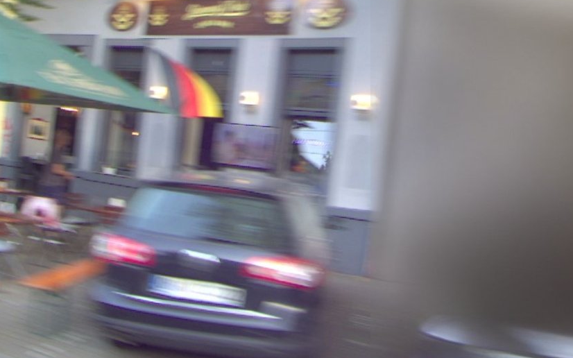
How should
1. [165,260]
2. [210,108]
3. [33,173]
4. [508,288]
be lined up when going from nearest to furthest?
[508,288] → [165,260] → [210,108] → [33,173]

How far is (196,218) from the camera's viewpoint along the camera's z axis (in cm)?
478

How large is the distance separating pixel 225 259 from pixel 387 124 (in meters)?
6.61

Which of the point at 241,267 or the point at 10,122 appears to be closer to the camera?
the point at 241,267

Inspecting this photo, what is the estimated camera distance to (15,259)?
862cm

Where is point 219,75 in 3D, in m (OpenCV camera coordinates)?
(-1.25, -1.86, 12.72)

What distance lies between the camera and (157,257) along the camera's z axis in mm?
4732

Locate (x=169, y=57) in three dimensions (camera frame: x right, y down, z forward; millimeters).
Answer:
(-1888, -1880, 10992)

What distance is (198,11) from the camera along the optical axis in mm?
12836

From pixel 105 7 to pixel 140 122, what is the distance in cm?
255

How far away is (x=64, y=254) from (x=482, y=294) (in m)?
6.95

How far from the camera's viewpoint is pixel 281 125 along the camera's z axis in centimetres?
1179

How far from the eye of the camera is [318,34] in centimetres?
1157

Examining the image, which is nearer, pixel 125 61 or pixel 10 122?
pixel 125 61

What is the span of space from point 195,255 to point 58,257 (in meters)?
5.03

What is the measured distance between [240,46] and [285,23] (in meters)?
0.97

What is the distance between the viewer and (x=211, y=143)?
17.8m

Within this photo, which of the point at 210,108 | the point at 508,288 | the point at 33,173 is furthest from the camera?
the point at 33,173

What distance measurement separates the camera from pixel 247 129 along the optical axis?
39.4 ft

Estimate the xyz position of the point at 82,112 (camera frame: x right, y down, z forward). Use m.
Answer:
(-4.29, -1.34, 14.35)

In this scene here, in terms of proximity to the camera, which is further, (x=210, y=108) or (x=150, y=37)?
(x=150, y=37)

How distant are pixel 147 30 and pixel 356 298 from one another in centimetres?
740

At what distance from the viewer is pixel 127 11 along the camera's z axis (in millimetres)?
13756
